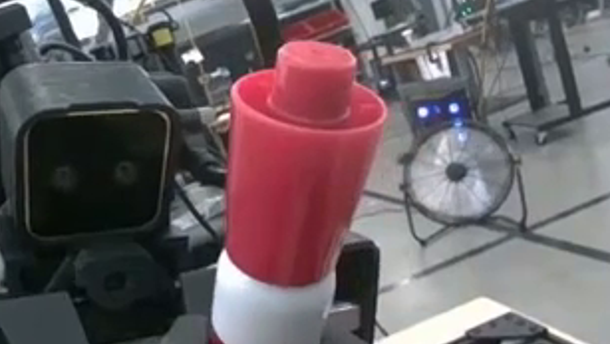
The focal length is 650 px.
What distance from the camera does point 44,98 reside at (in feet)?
0.57

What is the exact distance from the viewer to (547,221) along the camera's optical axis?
337.2 centimetres

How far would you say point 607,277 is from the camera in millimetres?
2709

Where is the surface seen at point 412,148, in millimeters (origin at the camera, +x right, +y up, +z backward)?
(555, 120, -3648)

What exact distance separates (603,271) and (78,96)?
289.7cm

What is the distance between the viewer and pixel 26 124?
0.17 meters

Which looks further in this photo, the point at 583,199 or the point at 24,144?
the point at 583,199

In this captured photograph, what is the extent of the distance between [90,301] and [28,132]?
0.170 feet

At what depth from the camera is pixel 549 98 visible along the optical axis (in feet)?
14.97

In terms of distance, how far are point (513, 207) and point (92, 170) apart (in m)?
3.73

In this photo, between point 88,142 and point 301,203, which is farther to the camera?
point 88,142

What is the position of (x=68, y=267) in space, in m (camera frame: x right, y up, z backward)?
(-0.072, -0.029, -0.186)

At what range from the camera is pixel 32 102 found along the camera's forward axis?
0.17 meters

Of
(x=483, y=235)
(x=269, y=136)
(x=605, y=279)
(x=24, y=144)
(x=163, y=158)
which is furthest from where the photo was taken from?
(x=483, y=235)

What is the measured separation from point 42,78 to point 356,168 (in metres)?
0.14

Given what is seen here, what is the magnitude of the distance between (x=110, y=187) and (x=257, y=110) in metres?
0.13

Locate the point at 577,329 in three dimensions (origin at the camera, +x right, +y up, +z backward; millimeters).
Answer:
(930, -552, -2384)

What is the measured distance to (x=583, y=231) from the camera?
316.3 cm

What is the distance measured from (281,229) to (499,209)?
12.403ft

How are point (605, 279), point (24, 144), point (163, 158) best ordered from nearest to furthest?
1. point (24, 144)
2. point (163, 158)
3. point (605, 279)

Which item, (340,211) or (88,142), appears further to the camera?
(88,142)

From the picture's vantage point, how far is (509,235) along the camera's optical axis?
11.081ft

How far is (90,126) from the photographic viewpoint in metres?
0.18
